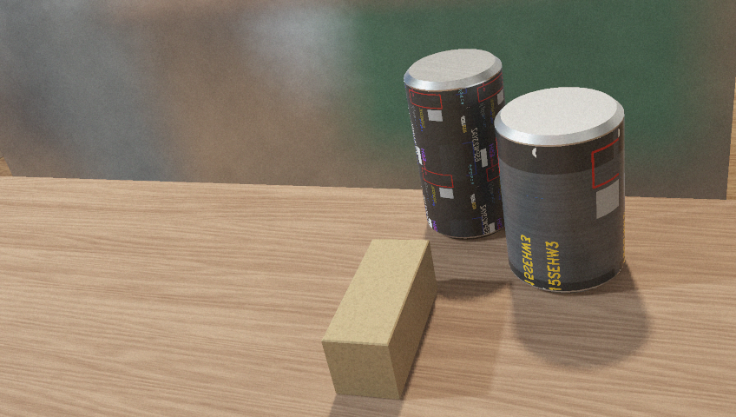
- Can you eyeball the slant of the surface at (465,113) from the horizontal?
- 90°
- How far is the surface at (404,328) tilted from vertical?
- 0°
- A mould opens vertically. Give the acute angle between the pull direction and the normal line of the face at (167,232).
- 0°
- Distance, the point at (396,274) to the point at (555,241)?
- 9.7 cm
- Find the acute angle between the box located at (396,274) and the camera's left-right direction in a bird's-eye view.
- 73°
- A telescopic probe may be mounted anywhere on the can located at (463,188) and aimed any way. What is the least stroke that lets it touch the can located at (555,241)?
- 2.0 cm
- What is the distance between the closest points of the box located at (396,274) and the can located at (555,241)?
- 5.0 cm
